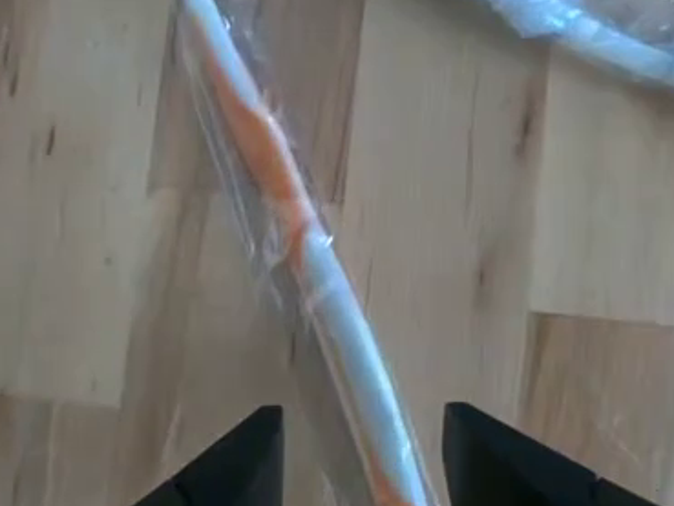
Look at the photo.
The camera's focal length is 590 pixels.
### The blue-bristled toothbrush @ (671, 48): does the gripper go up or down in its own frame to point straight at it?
It's up in the gripper's frame.

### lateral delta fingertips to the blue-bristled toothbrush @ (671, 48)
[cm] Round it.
That's 7 cm right.

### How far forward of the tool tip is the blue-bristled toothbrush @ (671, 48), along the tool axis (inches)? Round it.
Roughly 2 in.

